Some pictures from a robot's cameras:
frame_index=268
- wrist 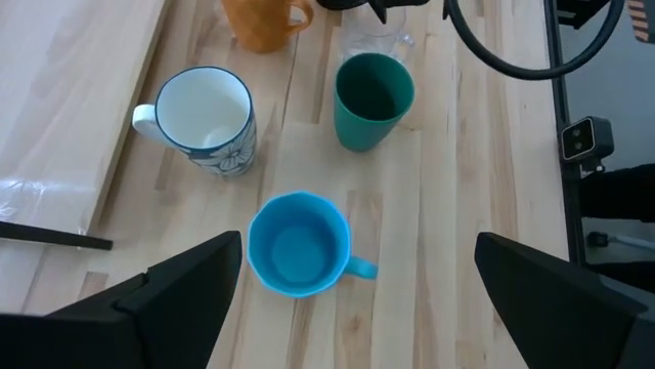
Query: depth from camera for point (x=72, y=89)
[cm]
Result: 35 cm.
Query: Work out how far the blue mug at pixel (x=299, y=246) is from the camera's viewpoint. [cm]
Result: 37 cm.
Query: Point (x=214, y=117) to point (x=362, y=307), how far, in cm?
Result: 25 cm.
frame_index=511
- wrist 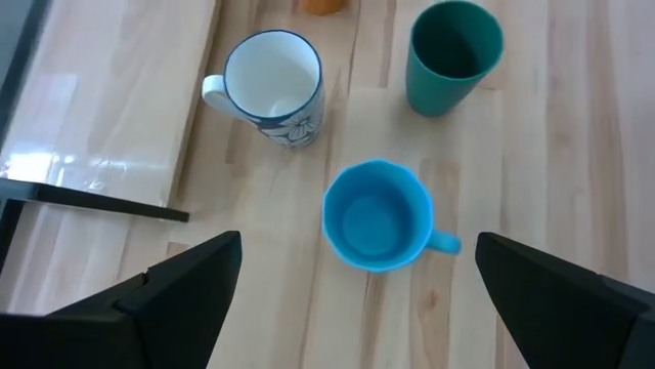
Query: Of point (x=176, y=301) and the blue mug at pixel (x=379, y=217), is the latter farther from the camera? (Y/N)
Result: Y.
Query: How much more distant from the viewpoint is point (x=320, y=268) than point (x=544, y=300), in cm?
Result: 27 cm.
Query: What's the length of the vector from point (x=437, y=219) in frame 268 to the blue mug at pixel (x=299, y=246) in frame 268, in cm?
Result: 17 cm.
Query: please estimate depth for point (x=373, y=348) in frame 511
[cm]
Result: 33 cm.
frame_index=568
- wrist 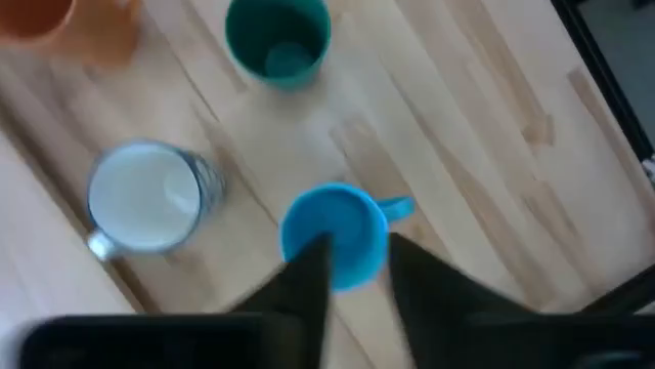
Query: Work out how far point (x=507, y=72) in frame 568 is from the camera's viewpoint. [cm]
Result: 35 cm.
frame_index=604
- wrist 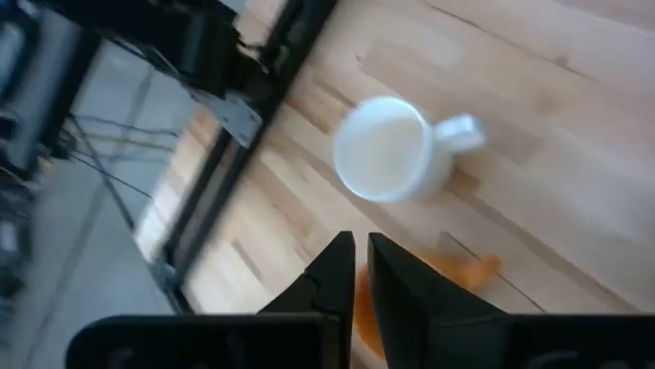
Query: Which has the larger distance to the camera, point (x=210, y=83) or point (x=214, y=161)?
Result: Point (x=214, y=161).
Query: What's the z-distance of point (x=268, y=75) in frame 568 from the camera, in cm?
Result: 34 cm.
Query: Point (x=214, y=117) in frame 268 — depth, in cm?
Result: 32 cm.
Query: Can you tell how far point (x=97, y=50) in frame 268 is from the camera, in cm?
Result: 37 cm.
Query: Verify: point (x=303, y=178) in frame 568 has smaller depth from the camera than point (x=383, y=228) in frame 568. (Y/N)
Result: N.
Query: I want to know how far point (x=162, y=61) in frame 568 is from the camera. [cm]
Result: 34 cm.
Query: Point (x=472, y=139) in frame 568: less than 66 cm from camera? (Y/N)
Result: Y.
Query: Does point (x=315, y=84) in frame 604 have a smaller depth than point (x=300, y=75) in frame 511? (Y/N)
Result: N.
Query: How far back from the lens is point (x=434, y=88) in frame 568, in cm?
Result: 35 cm.
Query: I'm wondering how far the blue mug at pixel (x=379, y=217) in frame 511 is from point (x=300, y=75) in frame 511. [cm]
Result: 16 cm.
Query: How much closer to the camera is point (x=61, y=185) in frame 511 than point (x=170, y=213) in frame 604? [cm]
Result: 26 cm.
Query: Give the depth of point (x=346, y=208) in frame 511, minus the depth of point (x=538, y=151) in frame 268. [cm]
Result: -8 cm.
